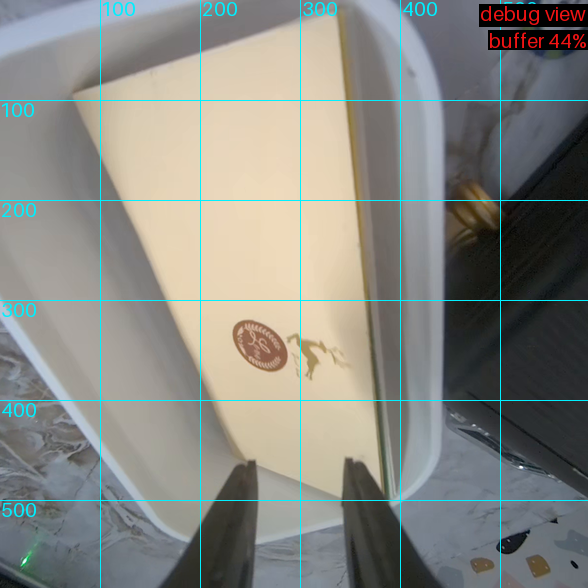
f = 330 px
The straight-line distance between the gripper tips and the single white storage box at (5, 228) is 12.9 cm.
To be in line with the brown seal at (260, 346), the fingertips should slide 2.1 cm left.
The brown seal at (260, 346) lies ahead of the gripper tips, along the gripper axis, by 6.9 cm.
